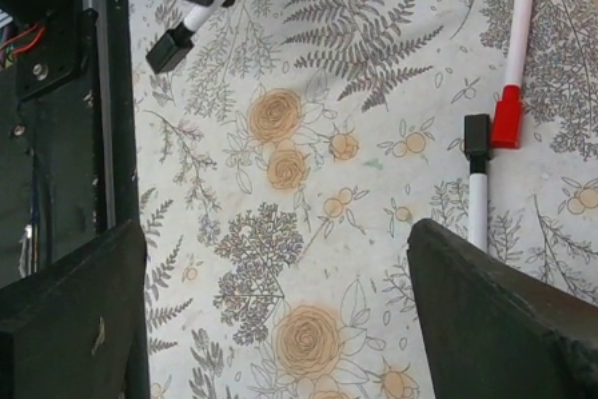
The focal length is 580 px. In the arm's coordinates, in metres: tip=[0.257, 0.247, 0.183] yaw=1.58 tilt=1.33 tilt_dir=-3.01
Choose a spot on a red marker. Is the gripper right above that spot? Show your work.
Red marker: at (507, 111)
Where the gripper would land: (431, 327)
Gap right in the picture ≈ 0.055 m
Gap up in the picture ≈ 0.105 m
Picture right, in the arm's axes = (cos(yaw), sin(yaw)) = (cos(1.58), sin(1.58)) = (-0.009, 1.000)
Picture up, in the arm's axes = (-sin(yaw), cos(yaw)) = (-1.000, -0.009)
Move = gap right * picture right + gap up * picture up = 0.055 * (-0.009, 1.000) + 0.105 * (-1.000, -0.009) = (-0.105, 0.054) m
Target = tip + move = (0.257, 0.247) + (-0.105, 0.054) = (0.152, 0.301) m
Length of the move = sqrt((-0.105)^2 + 0.054^2) = 0.118 m
Lined up (within 0.02 m)? 0.118 >= 0.02, so no
